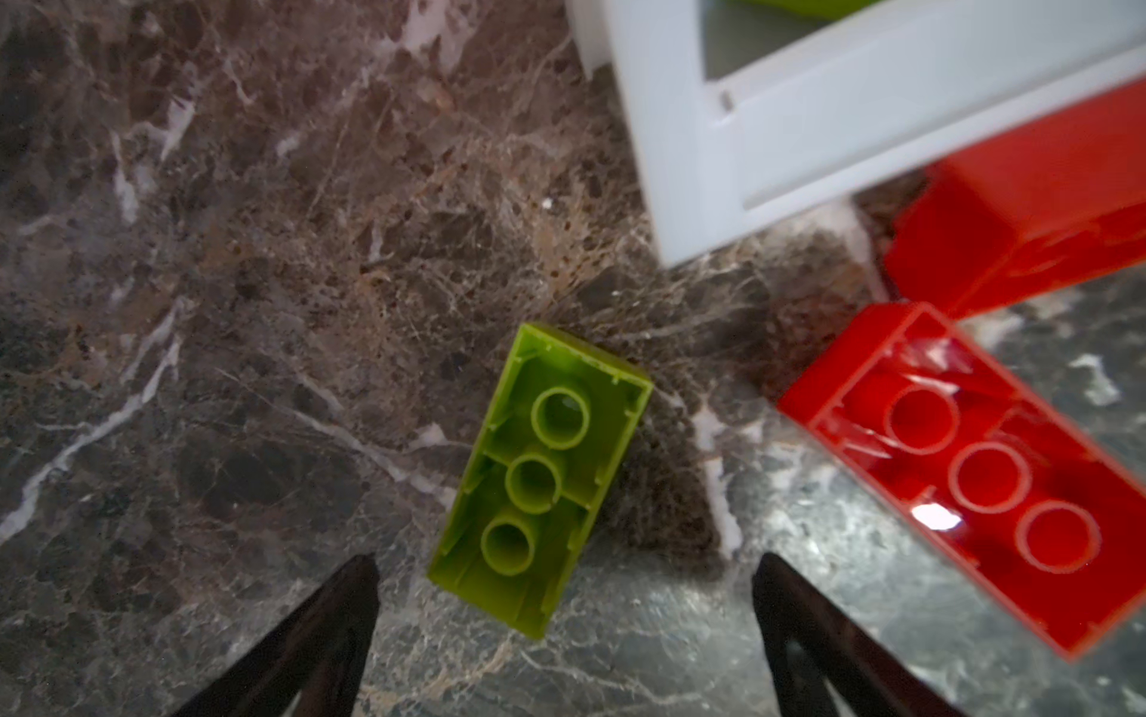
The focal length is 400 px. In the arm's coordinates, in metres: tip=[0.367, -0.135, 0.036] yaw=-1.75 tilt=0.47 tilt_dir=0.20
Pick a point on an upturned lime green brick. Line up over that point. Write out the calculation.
Upturned lime green brick: pixel (541, 480)
Where the gripper would land: (558, 578)
Error right in the picture ~ -0.005 m
Error up in the picture ~ 0.020 m
Picture right, in the arm's axes = (cos(yaw), sin(yaw)) = (cos(-1.75), sin(-1.75)) = (-0.178, -0.984)
Picture up, in the arm's axes = (-sin(yaw), cos(yaw)) = (0.984, -0.178)
Move = error right * picture right + error up * picture up = -0.005 * (-0.178, -0.984) + 0.020 * (0.984, -0.178) = (0.021, 0.001) m
Goal = tip + move = (0.367, -0.135) + (0.021, 0.001) = (0.388, -0.134) m
Distance to move = sqrt(0.021**2 + 0.001**2) = 0.021 m
Lined up to begin with (within 0.02 m)? 0.021 >= 0.02, so no
